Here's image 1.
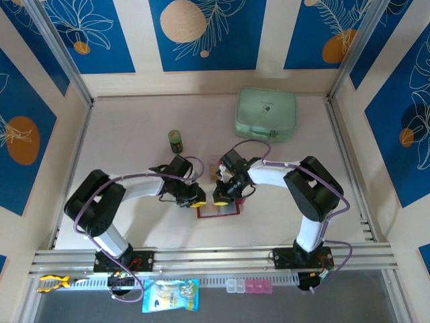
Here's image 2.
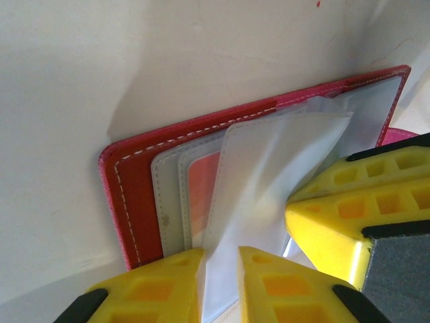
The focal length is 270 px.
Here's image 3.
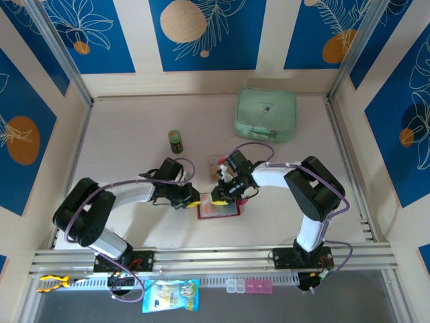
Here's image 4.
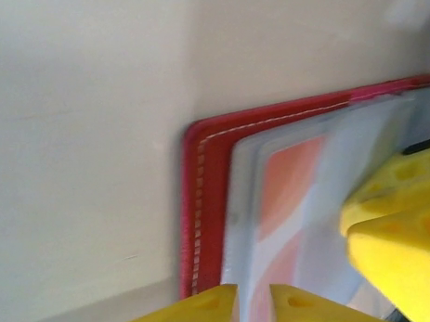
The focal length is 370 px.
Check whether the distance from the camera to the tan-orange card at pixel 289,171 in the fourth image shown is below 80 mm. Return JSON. {"value": false}
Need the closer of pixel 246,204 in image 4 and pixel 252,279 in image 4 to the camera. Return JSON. {"value": "pixel 246,204 in image 4"}
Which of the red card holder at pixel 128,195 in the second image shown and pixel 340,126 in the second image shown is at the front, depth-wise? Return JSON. {"value": "red card holder at pixel 128,195 in the second image shown"}
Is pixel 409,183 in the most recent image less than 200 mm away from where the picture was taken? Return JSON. {"value": true}
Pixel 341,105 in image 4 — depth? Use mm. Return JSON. {"value_mm": 110}
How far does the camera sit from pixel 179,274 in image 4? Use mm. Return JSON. {"value_mm": 101}
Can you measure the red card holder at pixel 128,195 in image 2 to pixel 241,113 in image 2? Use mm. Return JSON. {"value_mm": 40}
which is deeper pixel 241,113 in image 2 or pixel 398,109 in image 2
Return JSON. {"value": "pixel 398,109 in image 2"}
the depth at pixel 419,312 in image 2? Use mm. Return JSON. {"value_mm": 87}
